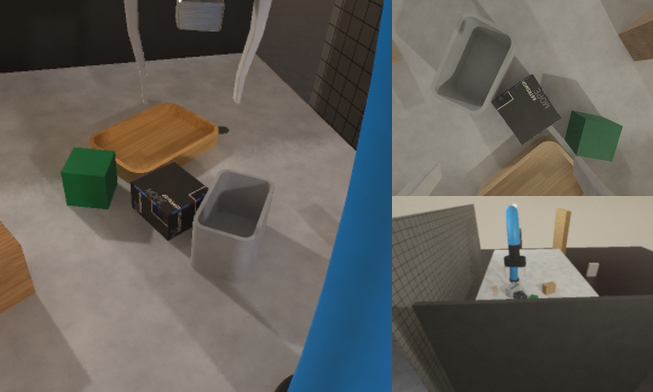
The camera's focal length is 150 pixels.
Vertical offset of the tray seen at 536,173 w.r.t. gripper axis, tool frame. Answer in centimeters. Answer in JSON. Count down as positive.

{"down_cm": 11.0}

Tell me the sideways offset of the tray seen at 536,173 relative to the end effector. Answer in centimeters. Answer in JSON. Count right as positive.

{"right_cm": 3.8}

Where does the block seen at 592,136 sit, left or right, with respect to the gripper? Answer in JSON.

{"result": "right"}

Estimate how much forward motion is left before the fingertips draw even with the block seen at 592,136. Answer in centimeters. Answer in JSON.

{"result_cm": 9.7}

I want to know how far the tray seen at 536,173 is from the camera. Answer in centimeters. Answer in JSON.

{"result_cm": 27.1}

